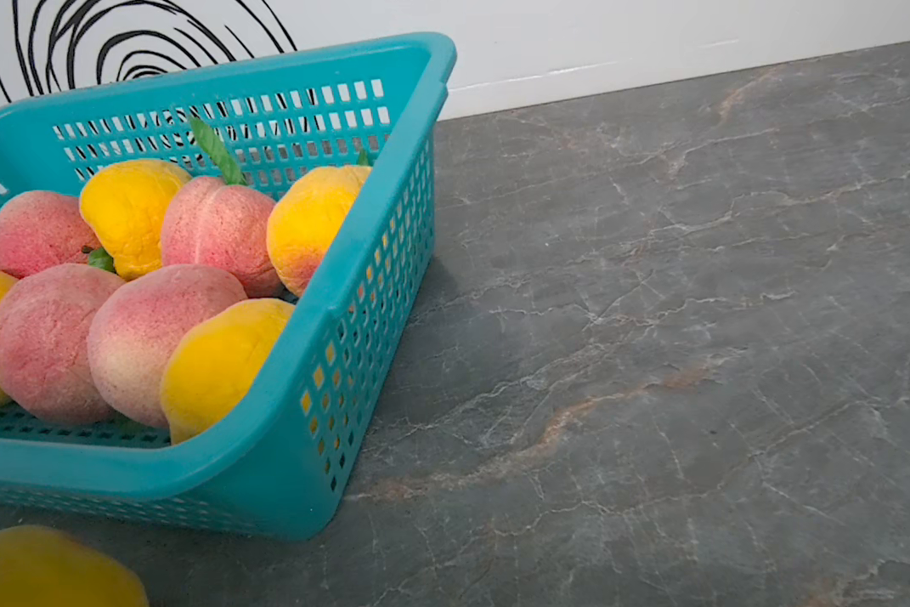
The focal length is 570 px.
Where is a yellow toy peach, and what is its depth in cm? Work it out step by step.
Position in the image: (309, 213)
Endpoints: (277, 272), (335, 166)
Size in pixels = √((335 − 277)² + (272 − 166)²) = 121 px
Real size ≈ 5.9 cm
Depth = focal length × real size ÷ size in pixels = 570 × 5.9 ÷ 121 = 27.8 cm
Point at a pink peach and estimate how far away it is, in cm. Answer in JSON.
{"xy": [213, 230], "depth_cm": 30.8}
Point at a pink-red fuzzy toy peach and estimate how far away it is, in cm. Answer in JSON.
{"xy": [150, 312], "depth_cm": 25.6}
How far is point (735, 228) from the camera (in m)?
0.315
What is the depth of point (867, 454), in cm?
21.9
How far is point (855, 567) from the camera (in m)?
0.195
